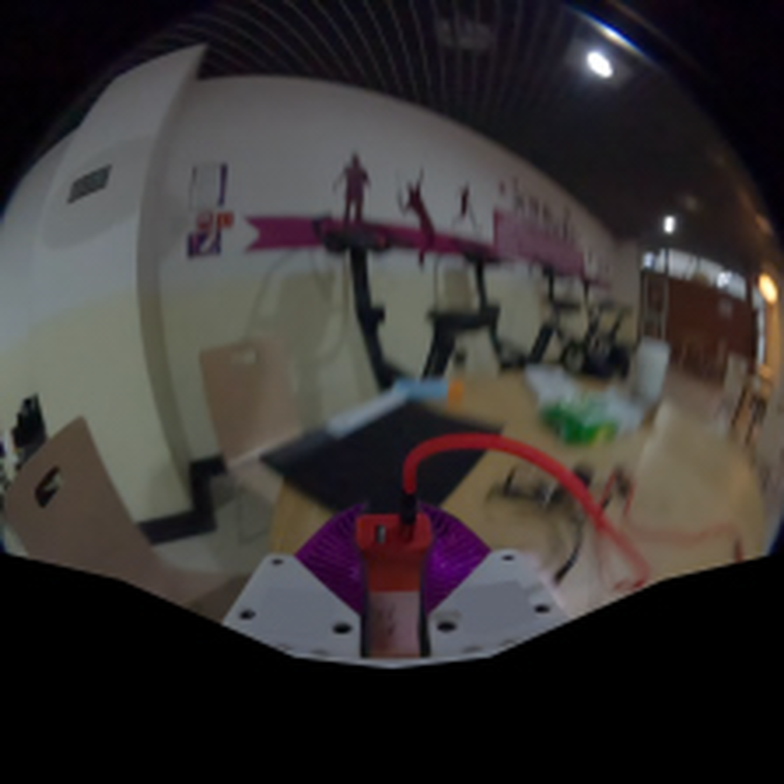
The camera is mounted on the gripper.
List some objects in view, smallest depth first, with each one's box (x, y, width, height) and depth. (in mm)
1. black mat: [262, 402, 238, 109]; 393 mm
2. green plastic package: [542, 396, 78, 48]; 439 mm
3. orange object: [448, 378, 18, 24]; 641 mm
4. exercise bike: [424, 252, 98, 126]; 1057 mm
5. wooden chair: [200, 336, 101, 168]; 1104 mm
6. exercise bike: [560, 287, 70, 91]; 3483 mm

